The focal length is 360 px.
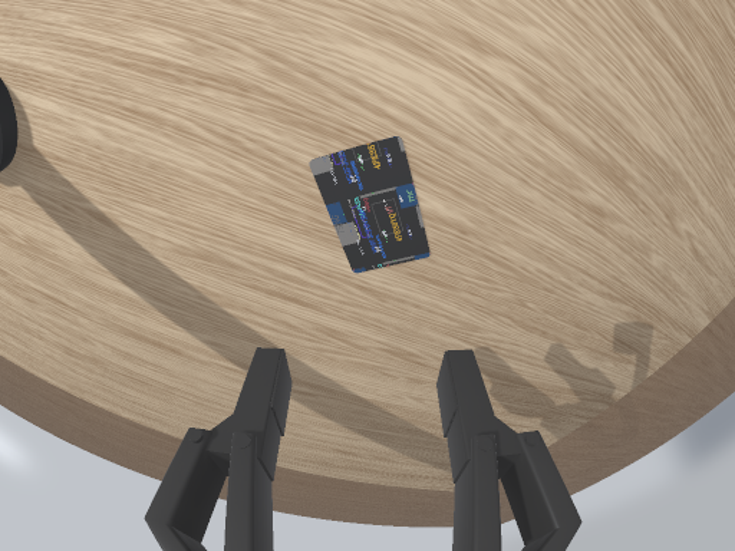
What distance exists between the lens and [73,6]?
120mm

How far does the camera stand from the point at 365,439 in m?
0.42

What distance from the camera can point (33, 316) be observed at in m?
0.29

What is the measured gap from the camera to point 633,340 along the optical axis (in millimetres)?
308

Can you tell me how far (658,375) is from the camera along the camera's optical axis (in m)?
1.83

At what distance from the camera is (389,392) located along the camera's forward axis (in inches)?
13.71

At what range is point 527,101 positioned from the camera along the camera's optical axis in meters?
0.17

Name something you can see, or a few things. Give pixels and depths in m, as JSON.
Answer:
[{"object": "card", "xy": [372, 204], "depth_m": 0.214}]

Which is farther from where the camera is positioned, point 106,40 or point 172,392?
point 172,392

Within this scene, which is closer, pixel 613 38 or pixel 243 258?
pixel 613 38

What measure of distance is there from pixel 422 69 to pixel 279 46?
0.07m

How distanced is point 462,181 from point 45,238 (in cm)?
33.5

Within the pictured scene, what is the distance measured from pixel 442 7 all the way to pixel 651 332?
0.36 meters

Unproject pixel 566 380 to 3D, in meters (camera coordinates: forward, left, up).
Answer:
(0.347, -0.218, -0.116)

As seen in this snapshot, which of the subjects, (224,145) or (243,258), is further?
(243,258)

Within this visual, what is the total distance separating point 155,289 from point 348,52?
0.747ft

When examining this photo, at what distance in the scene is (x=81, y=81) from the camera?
0.15 meters

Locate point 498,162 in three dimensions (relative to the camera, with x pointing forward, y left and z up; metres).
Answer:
(0.196, -0.077, 0.066)
